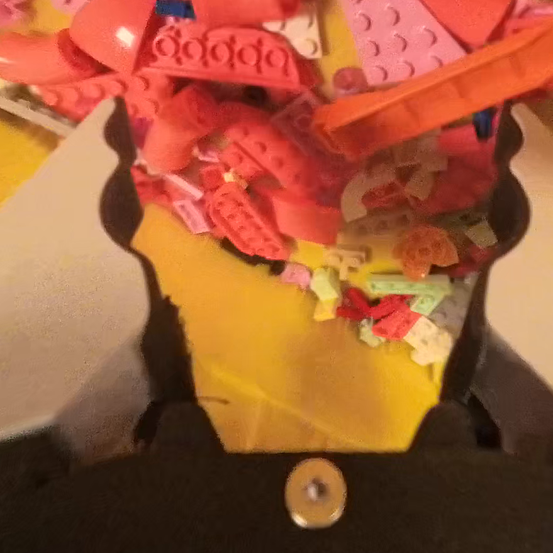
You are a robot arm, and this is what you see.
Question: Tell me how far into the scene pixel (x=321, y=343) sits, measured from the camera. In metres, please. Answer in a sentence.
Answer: From the viewpoint of this photo, pixel (x=321, y=343) is 0.210 metres away.

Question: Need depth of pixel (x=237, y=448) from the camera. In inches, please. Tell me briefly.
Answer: Pixel (x=237, y=448) is at a depth of 6.9 inches.

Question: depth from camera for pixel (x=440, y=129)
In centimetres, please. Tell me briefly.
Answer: Pixel (x=440, y=129) has a depth from the camera of 14.5 centimetres.

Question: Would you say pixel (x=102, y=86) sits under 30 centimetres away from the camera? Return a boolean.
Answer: True

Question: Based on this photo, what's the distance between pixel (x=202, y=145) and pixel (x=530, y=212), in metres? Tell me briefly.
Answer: The distance separating pixel (x=202, y=145) and pixel (x=530, y=212) is roughly 0.113 metres.

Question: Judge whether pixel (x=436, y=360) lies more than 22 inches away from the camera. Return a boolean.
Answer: False

